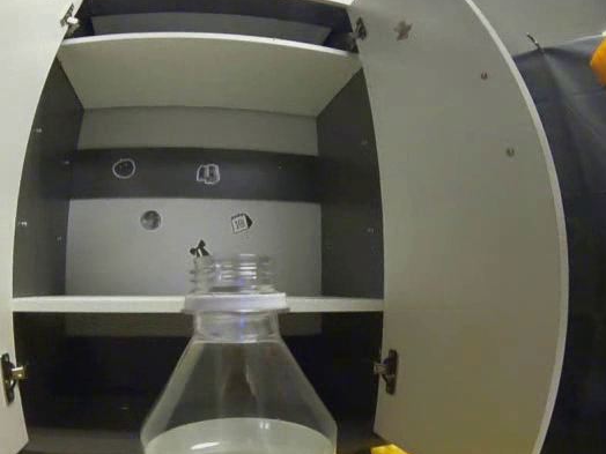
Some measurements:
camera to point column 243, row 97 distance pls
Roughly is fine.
72 cm
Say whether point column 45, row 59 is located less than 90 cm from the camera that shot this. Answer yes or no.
yes
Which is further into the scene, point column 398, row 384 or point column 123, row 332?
point column 123, row 332
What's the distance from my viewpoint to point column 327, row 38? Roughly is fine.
72 cm
